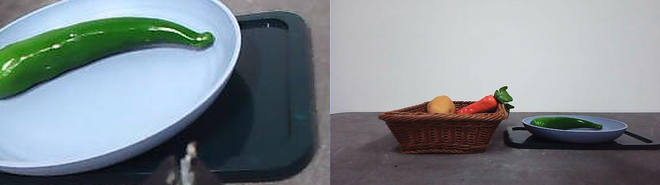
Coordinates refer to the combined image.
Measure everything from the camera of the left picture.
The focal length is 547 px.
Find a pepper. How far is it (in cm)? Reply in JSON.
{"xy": [73, 49], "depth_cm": 37.9}
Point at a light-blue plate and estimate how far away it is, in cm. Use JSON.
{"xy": [111, 120], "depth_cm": 33.8}
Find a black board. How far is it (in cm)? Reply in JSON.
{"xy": [276, 104], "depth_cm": 32.6}
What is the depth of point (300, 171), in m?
0.283
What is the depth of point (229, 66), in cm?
31.7
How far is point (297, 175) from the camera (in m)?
0.281
